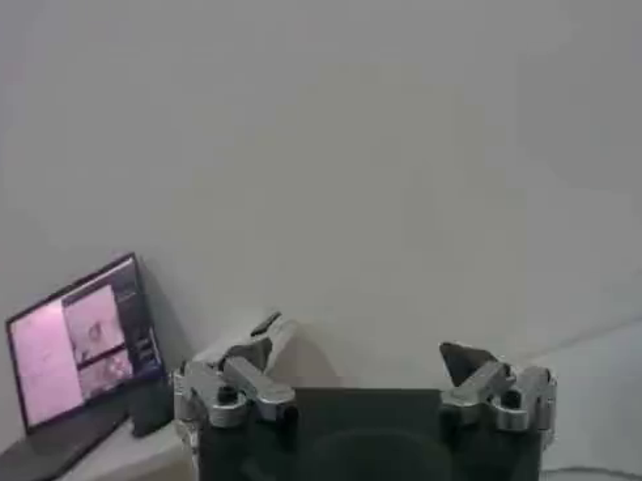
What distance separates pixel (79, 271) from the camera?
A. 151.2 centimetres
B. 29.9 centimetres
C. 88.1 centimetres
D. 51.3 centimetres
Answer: C.
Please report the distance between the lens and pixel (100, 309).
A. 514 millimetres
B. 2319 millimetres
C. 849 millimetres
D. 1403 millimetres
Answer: C.
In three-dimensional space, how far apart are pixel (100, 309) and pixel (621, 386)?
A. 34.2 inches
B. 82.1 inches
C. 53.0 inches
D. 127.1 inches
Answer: A.
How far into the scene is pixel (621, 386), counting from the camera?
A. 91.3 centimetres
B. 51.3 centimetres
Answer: B.
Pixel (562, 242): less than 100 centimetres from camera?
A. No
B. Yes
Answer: B.
